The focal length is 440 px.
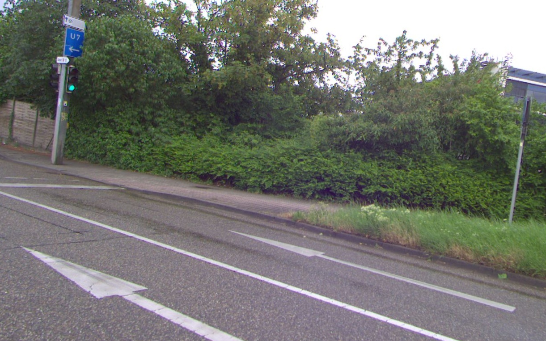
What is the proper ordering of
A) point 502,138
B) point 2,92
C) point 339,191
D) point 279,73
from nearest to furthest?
point 502,138
point 339,191
point 279,73
point 2,92

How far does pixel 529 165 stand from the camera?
13.3 meters

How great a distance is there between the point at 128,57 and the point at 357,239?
10.4 meters

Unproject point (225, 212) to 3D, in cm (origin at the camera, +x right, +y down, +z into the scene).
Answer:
(-107, 93, 1052)

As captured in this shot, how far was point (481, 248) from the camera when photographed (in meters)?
7.17

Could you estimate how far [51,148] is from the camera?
1996cm

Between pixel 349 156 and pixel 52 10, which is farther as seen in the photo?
pixel 52 10

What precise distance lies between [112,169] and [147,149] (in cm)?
144

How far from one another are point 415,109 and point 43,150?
15.4 metres

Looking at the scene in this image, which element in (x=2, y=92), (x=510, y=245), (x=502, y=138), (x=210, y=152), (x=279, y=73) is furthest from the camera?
(x=2, y=92)

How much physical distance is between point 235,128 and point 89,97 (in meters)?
5.42

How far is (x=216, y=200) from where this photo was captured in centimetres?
1139

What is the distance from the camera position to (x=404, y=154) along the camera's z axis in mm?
13888

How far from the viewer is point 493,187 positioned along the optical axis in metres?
13.0

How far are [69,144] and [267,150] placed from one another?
333 inches

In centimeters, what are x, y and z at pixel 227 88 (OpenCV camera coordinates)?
(-161, -294, 1668)

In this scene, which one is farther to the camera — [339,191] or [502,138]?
[339,191]

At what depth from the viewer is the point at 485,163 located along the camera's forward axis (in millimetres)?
13817

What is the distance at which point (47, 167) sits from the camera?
1558 centimetres

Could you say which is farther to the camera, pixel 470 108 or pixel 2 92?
pixel 2 92

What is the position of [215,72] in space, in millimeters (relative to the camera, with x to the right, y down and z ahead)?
(-2134, -3660, 17427)

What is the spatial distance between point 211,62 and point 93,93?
4.25 metres

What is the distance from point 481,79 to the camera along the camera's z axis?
16.2 metres
